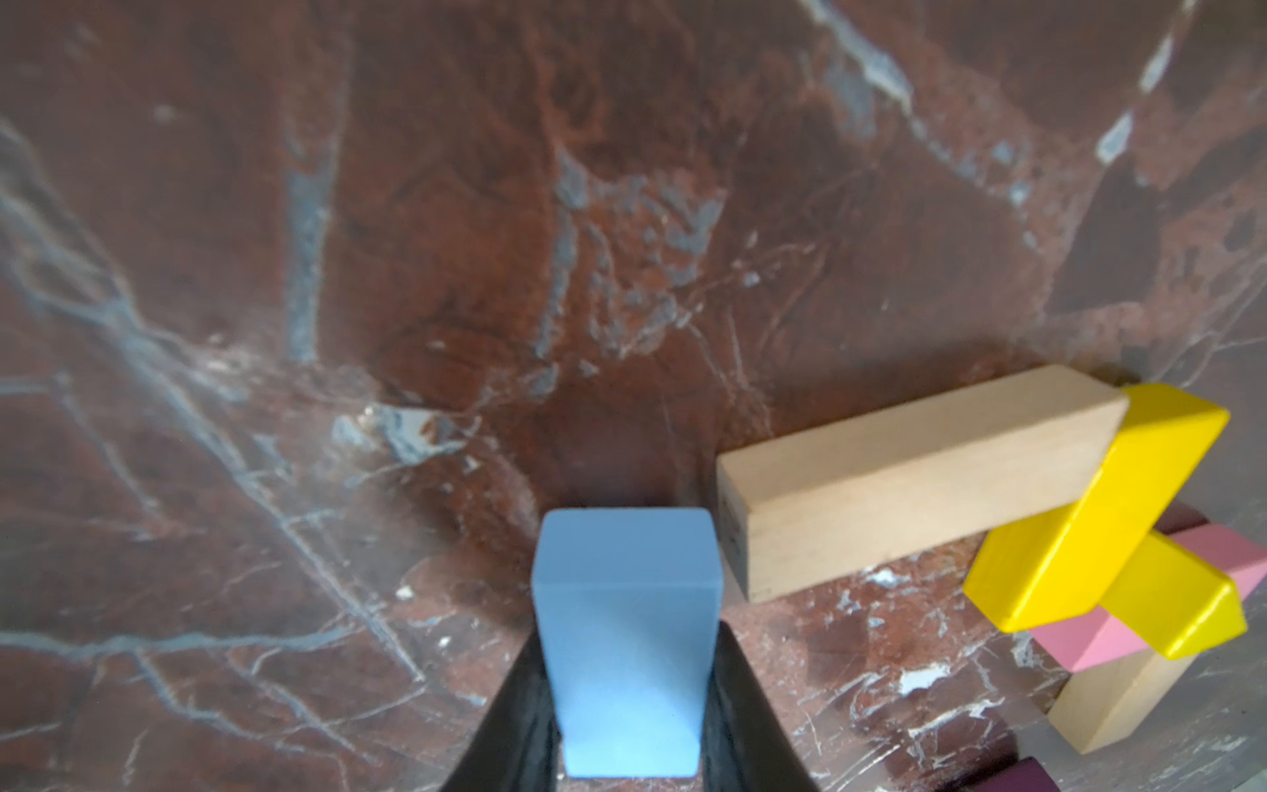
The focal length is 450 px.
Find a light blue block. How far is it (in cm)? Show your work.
Position in the image: (627, 570)
Opposite edges: (542, 642), (714, 642)
Apparent span = 714 − 542 = 172 px
Real span ≈ 2.8 cm
Depth = focal length × real span ÷ apparent span = 450 × 2.8 ÷ 172 = 7.3 cm
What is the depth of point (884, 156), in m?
0.065
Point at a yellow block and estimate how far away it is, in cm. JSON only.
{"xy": [1049, 565], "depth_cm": 10.3}
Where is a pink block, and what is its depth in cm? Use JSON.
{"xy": [1093, 639], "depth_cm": 12.7}
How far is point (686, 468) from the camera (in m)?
0.084
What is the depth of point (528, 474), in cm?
7.7
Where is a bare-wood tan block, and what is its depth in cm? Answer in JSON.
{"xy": [842, 496], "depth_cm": 7.5}
